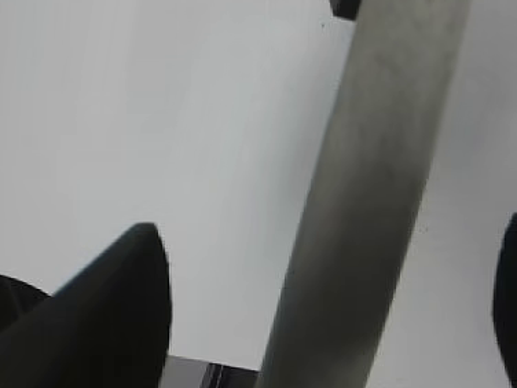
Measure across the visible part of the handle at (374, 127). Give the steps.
True size: about 1.8 cm
Opposite edges: (330, 115), (434, 144)
Size in the image = sqrt((434 - 330)^2 + (144 - 115)^2) = 108 px
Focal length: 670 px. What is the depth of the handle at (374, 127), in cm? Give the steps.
Distance from the camera = focal length * true size / size in the image = 670 * 1.8 / 108 = 11.2 cm
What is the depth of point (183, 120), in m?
0.26
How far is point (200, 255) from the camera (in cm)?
27.9
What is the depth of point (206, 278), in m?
0.28
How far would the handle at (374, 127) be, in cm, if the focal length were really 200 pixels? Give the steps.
Distance from the camera = focal length * true size / size in the image = 200 * 1.8 / 108 = 3.3 cm
